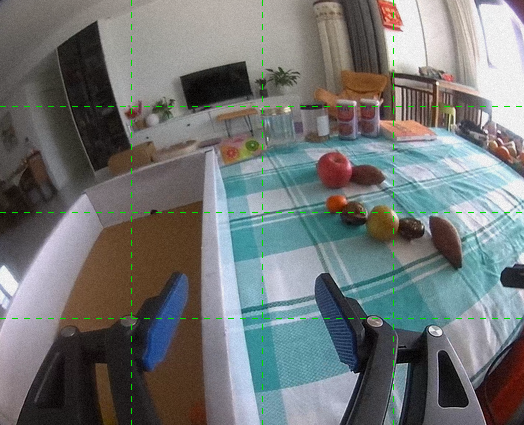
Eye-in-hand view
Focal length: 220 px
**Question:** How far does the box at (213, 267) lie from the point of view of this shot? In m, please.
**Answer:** Estimated at 0.160 meters.

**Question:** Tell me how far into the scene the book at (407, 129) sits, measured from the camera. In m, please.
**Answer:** 0.599 meters from the camera.

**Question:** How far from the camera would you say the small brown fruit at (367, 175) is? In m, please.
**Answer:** I'd say 0.389 meters.

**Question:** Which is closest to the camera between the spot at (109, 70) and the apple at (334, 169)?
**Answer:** It looks like the apple at (334, 169) is nearer.

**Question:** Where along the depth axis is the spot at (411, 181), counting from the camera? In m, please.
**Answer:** Depth: 0.388 meters.

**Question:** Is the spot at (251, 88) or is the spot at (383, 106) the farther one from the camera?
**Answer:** That would be the spot at (251, 88).

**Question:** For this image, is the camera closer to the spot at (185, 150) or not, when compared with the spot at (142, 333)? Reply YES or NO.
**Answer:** NO

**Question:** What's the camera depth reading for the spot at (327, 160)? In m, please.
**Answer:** The spot at (327, 160) sits about 0.387 meters away.

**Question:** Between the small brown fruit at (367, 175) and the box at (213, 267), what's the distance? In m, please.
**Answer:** I'd say 0.347 meters.

